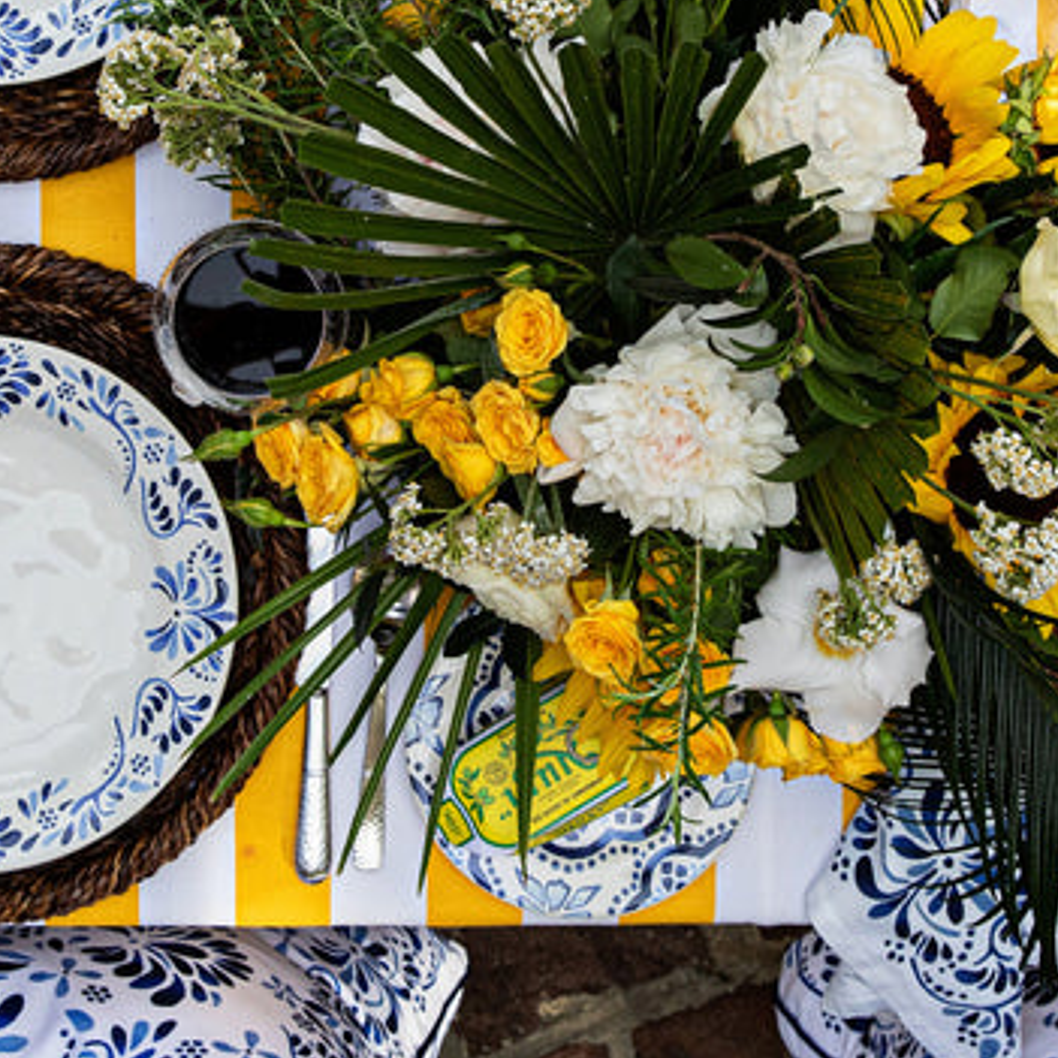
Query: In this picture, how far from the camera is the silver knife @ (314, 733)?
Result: About 1216 mm
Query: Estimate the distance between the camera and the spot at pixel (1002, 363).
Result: About 968 mm
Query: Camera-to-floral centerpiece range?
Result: About 900 mm
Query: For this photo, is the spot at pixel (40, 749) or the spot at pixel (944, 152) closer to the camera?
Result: The spot at pixel (944, 152)
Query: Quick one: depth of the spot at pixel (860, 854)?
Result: About 1253 mm
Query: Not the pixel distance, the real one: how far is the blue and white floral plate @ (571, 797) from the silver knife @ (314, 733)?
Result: About 140 mm
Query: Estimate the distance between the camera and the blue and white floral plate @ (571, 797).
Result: About 1170 mm
